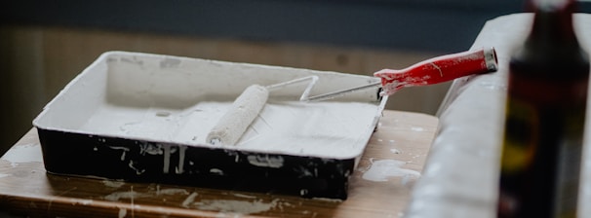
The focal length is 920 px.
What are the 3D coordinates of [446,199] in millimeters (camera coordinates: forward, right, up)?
(781, 129, -78)

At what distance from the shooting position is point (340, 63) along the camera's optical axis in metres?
1.93

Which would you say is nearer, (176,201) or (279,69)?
(176,201)

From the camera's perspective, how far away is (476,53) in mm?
1210

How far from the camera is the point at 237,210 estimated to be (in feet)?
3.81

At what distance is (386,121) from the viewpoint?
4.80 ft

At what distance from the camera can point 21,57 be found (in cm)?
201

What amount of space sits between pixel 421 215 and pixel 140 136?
0.59m

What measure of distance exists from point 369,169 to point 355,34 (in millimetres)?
629

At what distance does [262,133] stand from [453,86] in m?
0.28

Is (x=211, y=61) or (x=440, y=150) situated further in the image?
(x=211, y=61)

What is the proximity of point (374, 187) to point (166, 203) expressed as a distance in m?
0.28

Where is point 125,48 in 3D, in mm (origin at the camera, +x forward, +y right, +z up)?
(1959, -364, 130)

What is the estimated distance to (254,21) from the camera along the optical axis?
1872mm

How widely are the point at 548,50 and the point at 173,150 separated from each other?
0.62 metres

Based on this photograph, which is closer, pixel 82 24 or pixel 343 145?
pixel 343 145

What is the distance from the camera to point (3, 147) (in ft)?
6.94

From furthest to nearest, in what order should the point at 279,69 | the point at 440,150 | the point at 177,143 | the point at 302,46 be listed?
the point at 302,46, the point at 279,69, the point at 177,143, the point at 440,150

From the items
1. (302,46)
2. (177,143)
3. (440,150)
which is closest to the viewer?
(440,150)

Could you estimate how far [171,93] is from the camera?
1.49 m

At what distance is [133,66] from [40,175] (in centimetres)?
30

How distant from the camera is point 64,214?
117 cm

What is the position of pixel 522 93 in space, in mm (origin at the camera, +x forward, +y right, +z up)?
(685, 169, 11)
